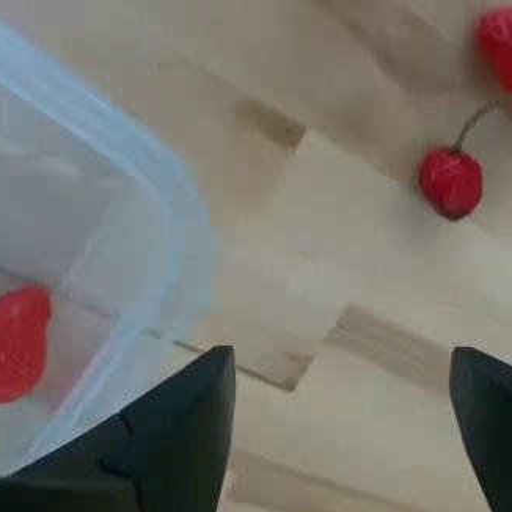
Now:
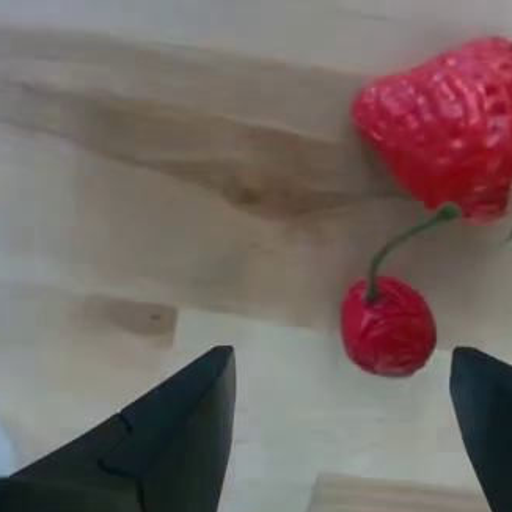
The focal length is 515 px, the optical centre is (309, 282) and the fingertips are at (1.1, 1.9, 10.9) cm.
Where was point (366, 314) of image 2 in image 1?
[449, 160]
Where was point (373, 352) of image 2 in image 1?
[445, 188]
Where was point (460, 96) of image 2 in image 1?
out of view
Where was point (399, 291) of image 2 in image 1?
[469, 158]
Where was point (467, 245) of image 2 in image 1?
[509, 150]
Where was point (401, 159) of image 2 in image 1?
out of view
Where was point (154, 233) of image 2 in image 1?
[315, 65]
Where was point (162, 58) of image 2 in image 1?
out of view
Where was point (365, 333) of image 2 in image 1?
[444, 173]
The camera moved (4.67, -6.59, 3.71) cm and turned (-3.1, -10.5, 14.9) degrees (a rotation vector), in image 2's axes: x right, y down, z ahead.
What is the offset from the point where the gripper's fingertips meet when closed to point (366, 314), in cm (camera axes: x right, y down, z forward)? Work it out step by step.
Match in image 1: (449, 160)
Lens distortion: small
With the camera's turn undone = (449, 160) rotated by (3.1, 10.5, -14.9) degrees = (515, 74)
Disparity in y = 74 - 314 = -240 px
Pixels from centre = 74 - 282 = -208 px
Depth = (focal length × move down - pixels from centre × move ahead) / disparity = (515 × (-6.59) - (-208) × 3.71) / (-240) = (-3393.85 - (-771.68)) / (-240) = -2622.17 / (-240) = 10.9 cm
Right of the camera = (x - centre x) × depth / focal length = (366 - 309) × 10.9 / 515 = 1.2 cm
Down from the camera = (y - centre y) × depth / focal length = (314 - 282) × 10.9 / 515 = 0.7 cm
From the fingertips = (right, down, depth) - fingertips = (1.2, 0.7, 10.9) - (1.1, 1.9, 10.9) = (0.1, -1.2, 0.0) cm
Between the fingers? maybe
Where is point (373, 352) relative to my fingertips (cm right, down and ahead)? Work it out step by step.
Match in image 1: (445, 188)
Lens distortion: small
With the camera's turn undone = (445, 188) rotated by (3.1, 10.5, -14.9) degrees = (518, 105)
Disparity in y = 105 - 352 = -247 px
Pixels from centre = 105 - 282 = -177 px
Depth = (focal length × move down - pixels from centre × move ahead) / disparity = (515 × (-6.59) - (-177) × 3.71) / (-247) = (-3393.85 - (-656.67)) / (-247) = -2737.18 / (-247) = 11.1 cm
Right of the camera = (x - centre x) × depth / focal length = (373 - 309) × 11.1 / 515 = 1.4 cm
Down from the camera = (y - centre y) × depth / focal length = (352 - 282) × 11.1 / 515 = 1.5 cm
From the fingertips = (right, down, depth) - fingertips = (1.4, 1.5, 11.1) - (1.1, 1.9, 10.9) = (0.3, -0.4, 0.2) cm
Between the fingers? yes
